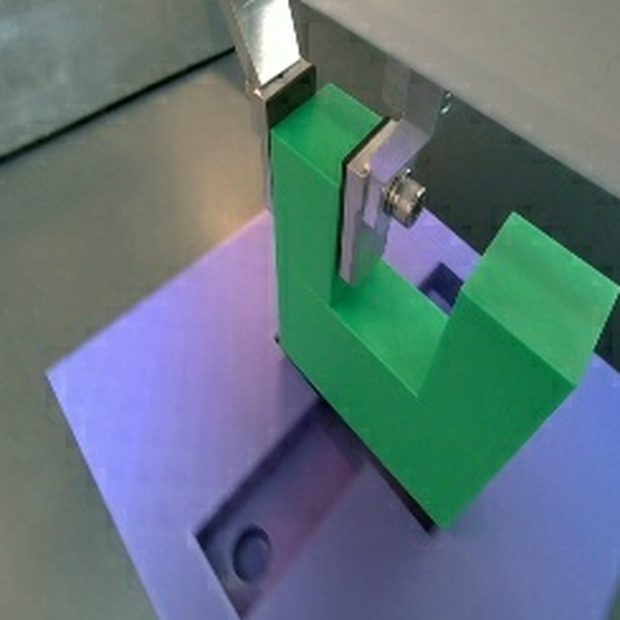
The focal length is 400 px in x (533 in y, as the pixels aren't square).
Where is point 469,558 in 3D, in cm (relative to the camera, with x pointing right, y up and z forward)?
(6.8, -8.0, 16.9)

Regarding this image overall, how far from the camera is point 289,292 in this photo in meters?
0.17

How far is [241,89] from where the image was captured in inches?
16.63

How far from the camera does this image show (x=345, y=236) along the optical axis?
12.6 centimetres

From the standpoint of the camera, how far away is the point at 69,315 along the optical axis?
275 millimetres

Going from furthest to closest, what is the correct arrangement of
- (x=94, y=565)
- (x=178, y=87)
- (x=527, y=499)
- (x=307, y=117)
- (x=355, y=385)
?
1. (x=178, y=87)
2. (x=94, y=565)
3. (x=527, y=499)
4. (x=355, y=385)
5. (x=307, y=117)

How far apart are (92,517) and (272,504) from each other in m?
0.10

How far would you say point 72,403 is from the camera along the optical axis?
188mm

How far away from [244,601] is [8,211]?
307mm

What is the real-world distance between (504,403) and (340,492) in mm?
112

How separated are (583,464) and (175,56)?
0.45 meters

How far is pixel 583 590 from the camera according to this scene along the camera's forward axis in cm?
16.7

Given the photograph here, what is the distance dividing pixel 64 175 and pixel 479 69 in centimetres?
37.2

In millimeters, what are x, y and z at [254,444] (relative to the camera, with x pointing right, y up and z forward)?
(-26, -47, 186)

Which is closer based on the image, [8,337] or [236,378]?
[236,378]

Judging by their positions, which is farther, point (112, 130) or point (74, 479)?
point (112, 130)

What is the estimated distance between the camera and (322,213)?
12.6cm

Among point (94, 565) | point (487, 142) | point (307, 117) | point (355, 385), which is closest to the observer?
point (307, 117)

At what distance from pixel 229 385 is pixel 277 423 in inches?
1.14

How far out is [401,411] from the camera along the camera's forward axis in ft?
0.48

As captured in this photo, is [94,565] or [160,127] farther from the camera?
[160,127]

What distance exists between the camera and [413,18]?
74 mm

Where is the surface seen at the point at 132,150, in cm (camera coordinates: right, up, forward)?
(-16.6, 11.2, 36.4)
